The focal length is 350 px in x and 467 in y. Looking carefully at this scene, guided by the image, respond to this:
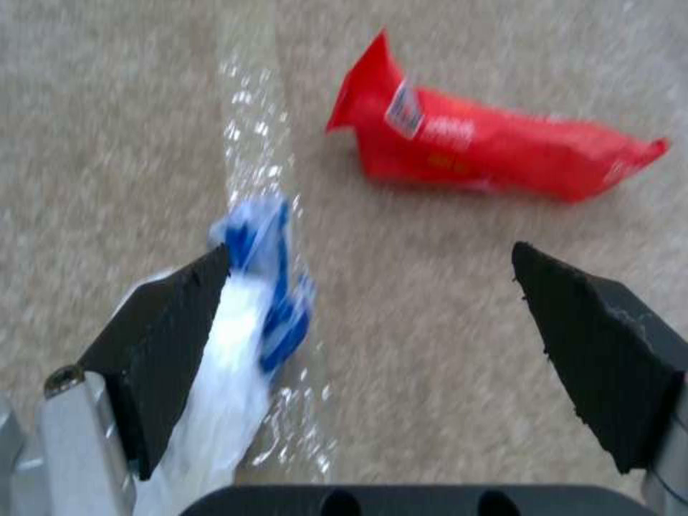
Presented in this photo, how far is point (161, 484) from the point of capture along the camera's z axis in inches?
6.16

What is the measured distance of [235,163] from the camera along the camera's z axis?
22.4cm

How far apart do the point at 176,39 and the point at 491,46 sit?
0.890 ft

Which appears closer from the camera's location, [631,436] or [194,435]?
[631,436]

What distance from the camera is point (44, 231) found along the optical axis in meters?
0.19

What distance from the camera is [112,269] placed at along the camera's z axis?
0.19 m

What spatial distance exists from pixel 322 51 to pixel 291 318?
0.17 metres

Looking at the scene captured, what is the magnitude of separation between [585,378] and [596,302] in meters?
0.02

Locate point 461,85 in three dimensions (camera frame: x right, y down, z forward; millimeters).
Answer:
(100, -109, 295)

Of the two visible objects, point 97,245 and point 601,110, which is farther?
point 601,110

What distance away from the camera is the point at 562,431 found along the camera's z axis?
0.20 m

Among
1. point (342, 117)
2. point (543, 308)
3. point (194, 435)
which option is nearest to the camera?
point (543, 308)

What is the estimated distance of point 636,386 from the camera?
7.7 centimetres

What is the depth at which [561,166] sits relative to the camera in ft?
0.78

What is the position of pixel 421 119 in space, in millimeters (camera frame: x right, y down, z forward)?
(45, -61, 204)

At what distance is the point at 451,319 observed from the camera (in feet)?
0.70

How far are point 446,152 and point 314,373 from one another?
0.13m

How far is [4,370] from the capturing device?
0.530ft

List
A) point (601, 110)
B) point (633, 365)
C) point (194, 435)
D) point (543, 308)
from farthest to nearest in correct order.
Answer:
point (601, 110) > point (194, 435) > point (543, 308) > point (633, 365)

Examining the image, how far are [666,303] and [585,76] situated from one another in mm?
178

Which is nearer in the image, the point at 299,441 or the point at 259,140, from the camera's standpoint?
the point at 299,441

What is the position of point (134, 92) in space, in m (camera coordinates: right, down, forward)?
(-0.138, -0.081, 0.229)
